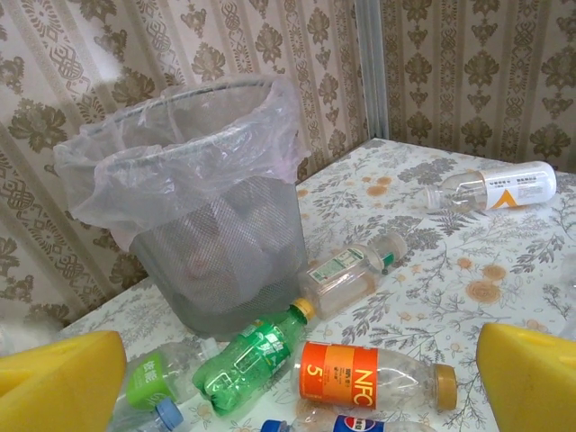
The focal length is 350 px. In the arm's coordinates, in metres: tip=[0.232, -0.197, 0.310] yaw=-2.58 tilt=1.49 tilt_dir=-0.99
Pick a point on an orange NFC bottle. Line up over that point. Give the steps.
Orange NFC bottle: at (373, 378)
Going straight down, the gripper lands: below the picture
Error right in the picture ≈ 0.023 m
Error up in the picture ≈ 0.144 m
Picture right, in the arm's axes = (cos(yaw), sin(yaw)) = (cos(-2.58), sin(-2.58)) = (-0.846, -0.533)
Picture up, in the arm's axes = (-sin(yaw), cos(yaw)) = (0.533, -0.846)
Move = error right · picture right + error up · picture up = 0.023 · (-0.846, -0.533) + 0.144 · (0.533, -0.846) = (0.057, -0.134) m
New position = tip + move = (0.232, -0.197) + (0.057, -0.134) = (0.289, -0.331) m
Distance to move = √(0.057² + (-0.134)²) = 0.146 m
Lined up before the move (within 0.02 m)? 0.146 ≥ 0.02, so no
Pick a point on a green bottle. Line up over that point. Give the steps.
Green bottle: at (247, 355)
Going straight down, the gripper lands: below the picture
Error right in the picture ≈ -0.105 m
Error up in the picture ≈ 0.189 m
Picture right, in the arm's axes = (cos(yaw), sin(yaw)) = (cos(-2.58), sin(-2.58)) = (-0.846, -0.533)
Picture up, in the arm's axes = (-sin(yaw), cos(yaw)) = (0.533, -0.846)
Move = error right · picture right + error up · picture up = -0.105 · (-0.846, -0.533) + 0.189 · (0.533, -0.846) = (0.190, -0.104) m
New position = tip + move = (0.232, -0.197) + (0.190, -0.104) = (0.422, -0.301) m
Distance to move = √(0.190² + (-0.104)²) = 0.217 m
Lined up before the move (within 0.02 m)? 0.217 ≥ 0.02, so no
